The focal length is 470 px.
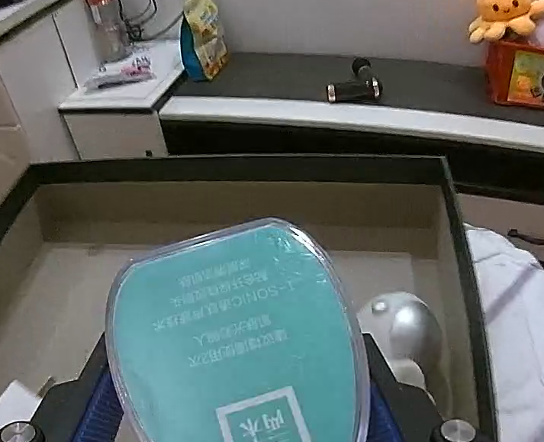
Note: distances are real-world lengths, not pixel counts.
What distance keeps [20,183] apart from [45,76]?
95.2cm

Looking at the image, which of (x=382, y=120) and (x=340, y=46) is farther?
(x=340, y=46)

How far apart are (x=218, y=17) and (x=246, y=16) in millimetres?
84

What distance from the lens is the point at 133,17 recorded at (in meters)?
1.30

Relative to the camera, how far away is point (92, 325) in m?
0.26

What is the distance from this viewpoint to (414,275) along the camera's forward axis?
267 millimetres

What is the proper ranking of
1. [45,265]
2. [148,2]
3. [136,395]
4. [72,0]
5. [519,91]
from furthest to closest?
[148,2], [72,0], [519,91], [45,265], [136,395]

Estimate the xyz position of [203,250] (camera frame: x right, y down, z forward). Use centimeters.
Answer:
(-1.6, 0.7, 10.7)

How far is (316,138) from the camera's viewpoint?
1024mm

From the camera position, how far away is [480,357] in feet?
0.56

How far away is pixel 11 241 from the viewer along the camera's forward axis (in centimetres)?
27.8

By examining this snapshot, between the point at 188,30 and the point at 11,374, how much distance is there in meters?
1.04

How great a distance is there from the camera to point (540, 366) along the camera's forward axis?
21.1cm

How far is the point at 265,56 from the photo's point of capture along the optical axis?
1.26 m

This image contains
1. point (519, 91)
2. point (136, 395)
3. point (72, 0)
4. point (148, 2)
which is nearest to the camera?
point (136, 395)

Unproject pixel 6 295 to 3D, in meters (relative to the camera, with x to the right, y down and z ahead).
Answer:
(-0.172, 0.049, 0.269)

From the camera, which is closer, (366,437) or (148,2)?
(366,437)

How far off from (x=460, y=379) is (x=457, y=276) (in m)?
0.05

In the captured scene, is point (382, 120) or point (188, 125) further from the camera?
point (188, 125)

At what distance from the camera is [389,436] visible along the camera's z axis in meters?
0.08

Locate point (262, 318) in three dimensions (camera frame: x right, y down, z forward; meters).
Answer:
(-0.002, 0.020, 0.097)

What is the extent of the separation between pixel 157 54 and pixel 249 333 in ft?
4.25
